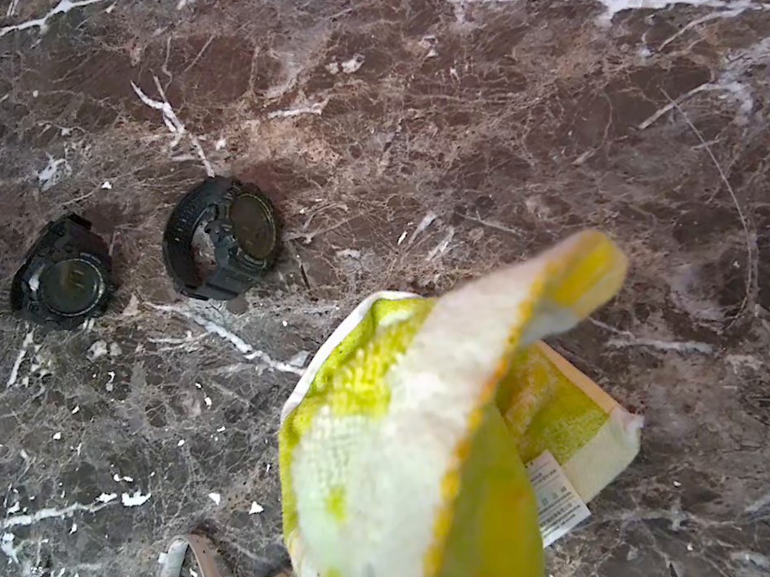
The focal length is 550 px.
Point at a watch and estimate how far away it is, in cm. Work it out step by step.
Location: (226, 208)
Opposite edges: (175, 285), (265, 195)
Apparent span = √((265 - 175)² + (285 - 195)²) = 127 px
Physical span ≈ 7.7 cm
Depth = focal length · physical span / apparent span = 550 · 7.7 / 127 = 33.3 cm
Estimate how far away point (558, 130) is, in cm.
32.5
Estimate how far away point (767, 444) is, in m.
0.253
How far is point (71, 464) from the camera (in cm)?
36.4
